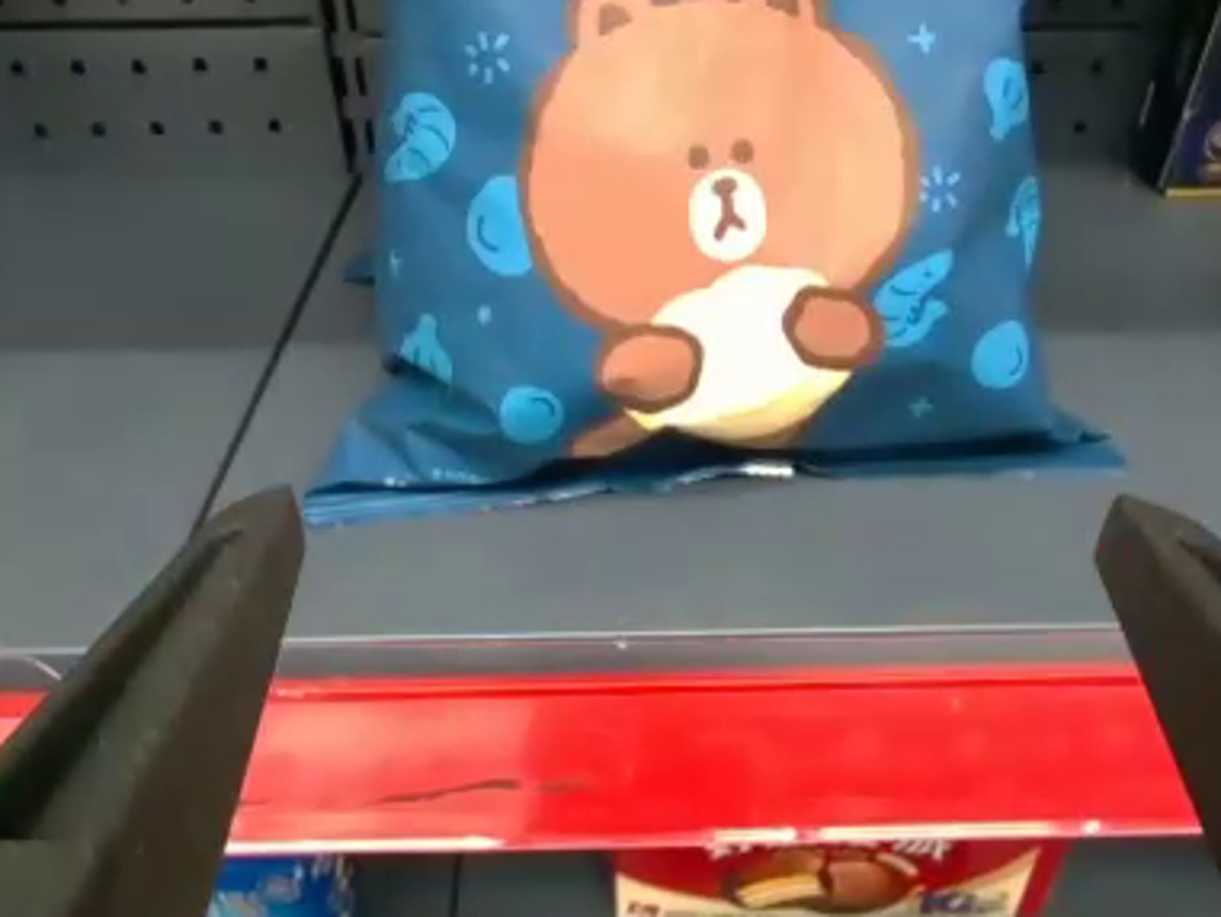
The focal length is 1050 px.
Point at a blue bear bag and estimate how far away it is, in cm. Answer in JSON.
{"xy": [713, 219], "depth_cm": 24.2}
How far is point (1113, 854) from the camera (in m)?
0.699
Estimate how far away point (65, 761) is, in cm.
8.2
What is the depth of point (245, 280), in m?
0.381
